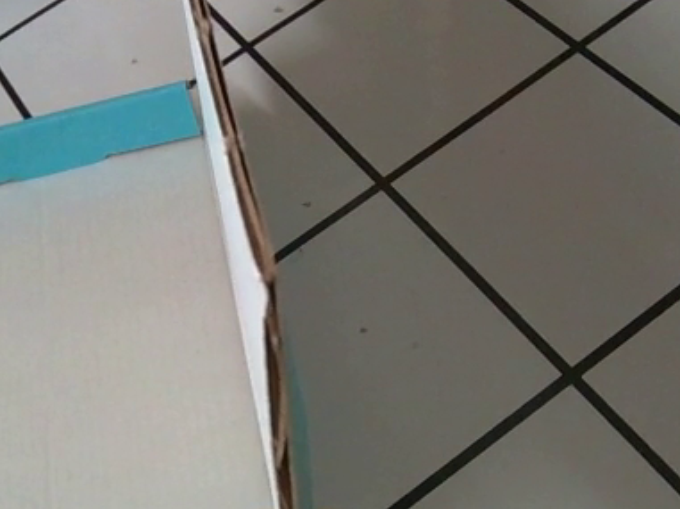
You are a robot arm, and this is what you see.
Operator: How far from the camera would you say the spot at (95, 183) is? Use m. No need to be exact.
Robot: 0.30 metres.
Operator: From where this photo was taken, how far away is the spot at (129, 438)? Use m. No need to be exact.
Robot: Close to 0.24 metres.
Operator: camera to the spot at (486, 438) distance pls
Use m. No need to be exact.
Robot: The camera is 0.23 metres from the spot at (486, 438).
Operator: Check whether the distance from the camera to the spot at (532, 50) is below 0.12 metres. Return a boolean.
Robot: false
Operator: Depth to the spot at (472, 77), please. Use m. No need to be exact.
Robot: It's 0.30 metres away.
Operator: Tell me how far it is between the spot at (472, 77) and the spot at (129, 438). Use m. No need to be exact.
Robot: I get 0.20 metres.
